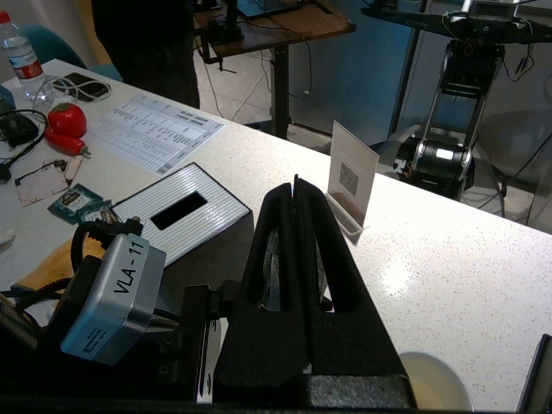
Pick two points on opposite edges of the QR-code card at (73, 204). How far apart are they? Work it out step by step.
Physical size ≈ 7.4 cm
Edge pixels: (60, 217), (89, 190)
Size in pixels = √((89 − 60)² + (217 − 190)²) = 40 px
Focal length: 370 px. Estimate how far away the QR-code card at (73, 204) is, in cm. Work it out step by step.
Depth = focal length × physical size / size in pixels = 370 × 7.4 / 40 = 68.5 cm
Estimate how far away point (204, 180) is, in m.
0.504
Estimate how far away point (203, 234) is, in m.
0.437
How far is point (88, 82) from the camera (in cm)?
101.4
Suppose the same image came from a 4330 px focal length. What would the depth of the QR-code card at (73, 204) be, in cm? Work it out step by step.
Depth = focal length × physical size / size in pixels = 4330 × 7.4 / 40 = 801.0 cm
